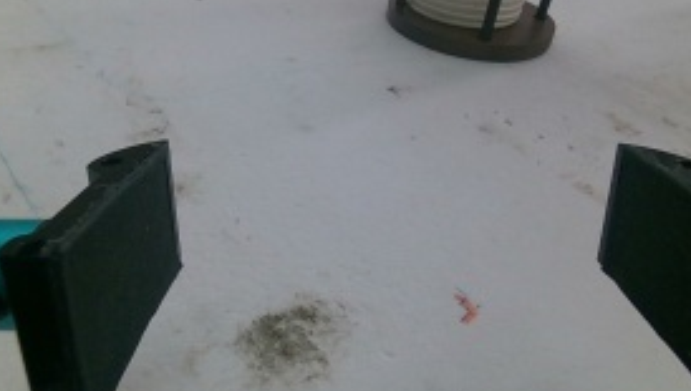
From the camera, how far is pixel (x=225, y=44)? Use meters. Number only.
0.295

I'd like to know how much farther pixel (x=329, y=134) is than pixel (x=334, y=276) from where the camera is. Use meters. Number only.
0.064

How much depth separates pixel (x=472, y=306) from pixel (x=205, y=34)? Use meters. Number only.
0.134

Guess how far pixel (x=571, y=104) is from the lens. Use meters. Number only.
0.288

